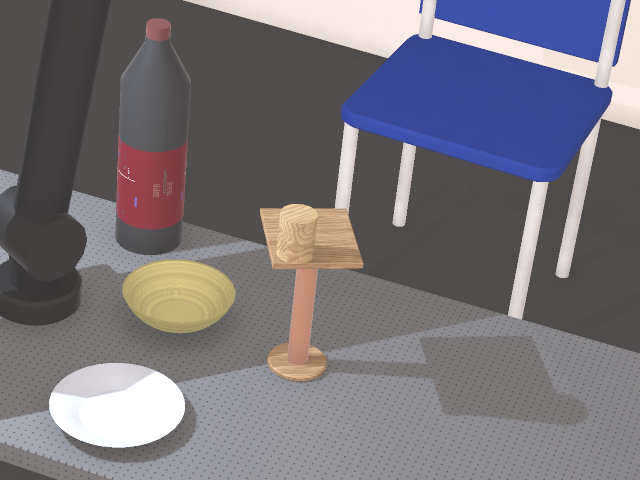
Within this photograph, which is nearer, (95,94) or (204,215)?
(204,215)

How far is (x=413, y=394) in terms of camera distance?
2015 mm

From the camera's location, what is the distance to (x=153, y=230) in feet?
7.19

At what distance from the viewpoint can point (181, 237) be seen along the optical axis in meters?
2.24

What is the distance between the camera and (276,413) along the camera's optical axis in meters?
1.96

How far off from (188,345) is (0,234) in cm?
26.1

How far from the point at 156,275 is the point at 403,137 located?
44.66 inches

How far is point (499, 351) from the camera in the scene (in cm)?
210.5

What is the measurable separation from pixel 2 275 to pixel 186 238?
27.7cm

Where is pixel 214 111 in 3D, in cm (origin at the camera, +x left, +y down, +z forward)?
(25.6, -31.1, 411.9)

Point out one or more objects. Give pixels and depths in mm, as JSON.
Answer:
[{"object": "plate", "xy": [117, 405], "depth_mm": 1939}, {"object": "cylinder", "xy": [297, 233], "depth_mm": 1869}]

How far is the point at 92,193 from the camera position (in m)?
3.75

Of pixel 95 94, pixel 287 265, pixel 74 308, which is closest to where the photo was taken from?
pixel 287 265

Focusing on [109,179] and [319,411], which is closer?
[319,411]

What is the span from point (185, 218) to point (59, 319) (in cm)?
164.3

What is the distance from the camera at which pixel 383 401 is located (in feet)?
6.56

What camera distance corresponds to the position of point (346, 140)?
10.636 ft

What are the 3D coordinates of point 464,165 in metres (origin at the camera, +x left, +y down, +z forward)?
(-0.341, -0.176, 4.012)
